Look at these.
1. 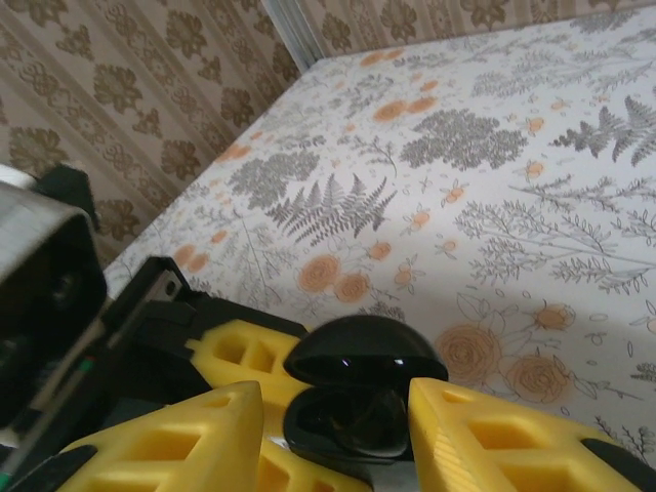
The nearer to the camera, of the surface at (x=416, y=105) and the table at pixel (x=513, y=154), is the table at pixel (x=513, y=154).
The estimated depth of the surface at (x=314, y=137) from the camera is 528 millimetres.
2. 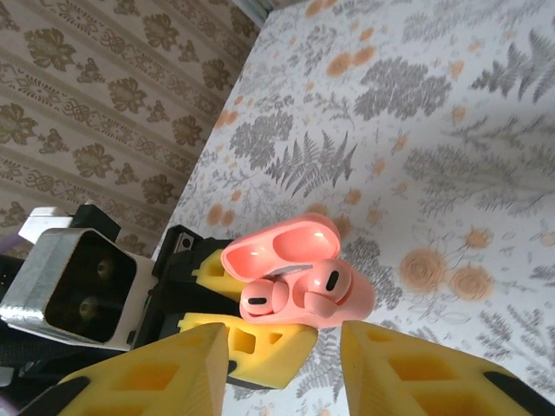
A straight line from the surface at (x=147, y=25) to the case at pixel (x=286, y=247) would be 669 millimetres long.
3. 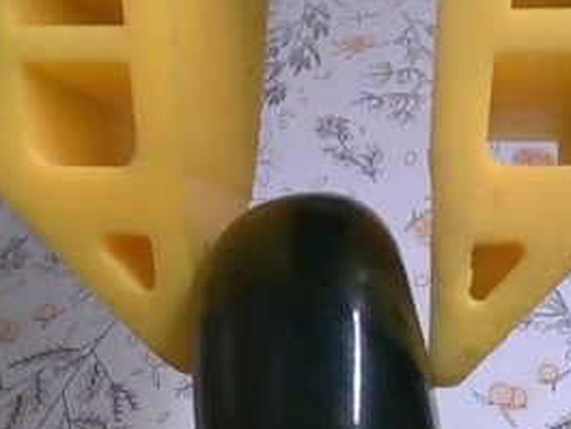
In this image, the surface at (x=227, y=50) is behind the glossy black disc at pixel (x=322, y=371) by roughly 30 millimetres.
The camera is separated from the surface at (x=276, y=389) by 65 millimetres.
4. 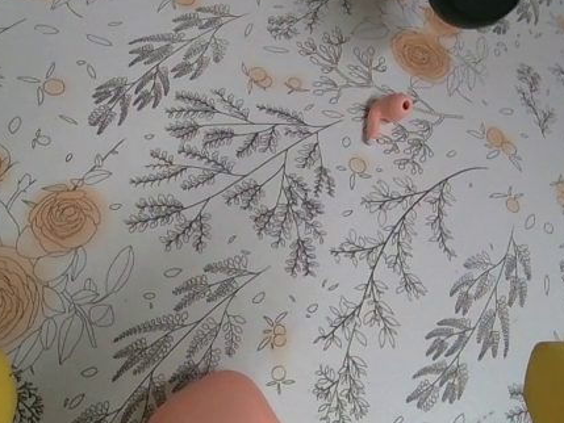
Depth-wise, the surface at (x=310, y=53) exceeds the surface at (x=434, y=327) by 46 millimetres.
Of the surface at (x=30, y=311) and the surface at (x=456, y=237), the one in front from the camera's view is the surface at (x=30, y=311).
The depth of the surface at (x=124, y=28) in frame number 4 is 249 millimetres.
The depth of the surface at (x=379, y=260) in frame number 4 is 240 millimetres.
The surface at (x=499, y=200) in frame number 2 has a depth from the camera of 286 millimetres.
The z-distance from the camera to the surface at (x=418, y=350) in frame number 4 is 227 millimetres.
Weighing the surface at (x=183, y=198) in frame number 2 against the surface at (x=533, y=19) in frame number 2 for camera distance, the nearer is the surface at (x=533, y=19) in frame number 2.
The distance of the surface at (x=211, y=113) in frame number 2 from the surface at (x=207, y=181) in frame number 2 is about 212 millimetres.
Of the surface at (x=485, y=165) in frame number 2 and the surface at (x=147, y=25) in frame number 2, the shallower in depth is the surface at (x=485, y=165) in frame number 2.
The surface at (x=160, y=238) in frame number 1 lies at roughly 547 millimetres from the camera.
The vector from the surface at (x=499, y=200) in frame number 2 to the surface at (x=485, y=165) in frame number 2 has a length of 36 millimetres.
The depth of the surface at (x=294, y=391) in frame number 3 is 65 millimetres.
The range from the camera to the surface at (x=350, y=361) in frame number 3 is 66 millimetres.
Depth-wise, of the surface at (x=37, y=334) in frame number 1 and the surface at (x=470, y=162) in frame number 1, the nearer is the surface at (x=37, y=334) in frame number 1.
